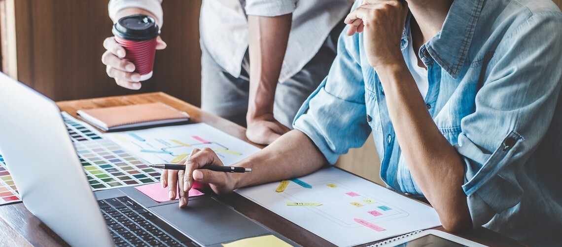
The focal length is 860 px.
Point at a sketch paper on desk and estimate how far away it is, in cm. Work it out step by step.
Pixel: (182, 143)
Edges: (104, 135), (258, 148)
Size in the image = sqrt((258 - 104)^2 + (148 - 135)^2) = 155 px
Real size: about 25.8 cm
Distance from the camera = focal length * real size / size in the image = 860 * 25.8 / 155 = 143.1 cm
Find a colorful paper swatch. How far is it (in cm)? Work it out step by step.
Pixel: (107, 159)
Edges: (61, 114), (149, 183)
Size in the image = sqrt((149 - 61)^2 + (183 - 114)^2) = 112 px
Real size: about 17.0 cm
Distance from the camera = focal length * real size / size in the image = 860 * 17.0 / 112 = 130.5 cm
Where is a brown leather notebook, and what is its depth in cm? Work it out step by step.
Pixel: (132, 116)
Edges: (80, 116), (188, 114)
Size in the image = sqrt((188 - 80)^2 + (116 - 114)^2) = 108 px
Real size: about 19.4 cm
Distance from the camera = focal length * real size / size in the image = 860 * 19.4 / 108 = 154.5 cm
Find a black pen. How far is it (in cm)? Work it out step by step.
Pixel: (205, 167)
Edges: (150, 166), (251, 170)
Size in the image = sqrt((251 - 150)^2 + (170 - 166)^2) = 101 px
Real size: about 14.1 cm
Distance from the camera = focal length * real size / size in the image = 860 * 14.1 / 101 = 120.1 cm
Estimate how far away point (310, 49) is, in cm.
177.9
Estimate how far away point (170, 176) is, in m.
1.20
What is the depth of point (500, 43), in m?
1.16
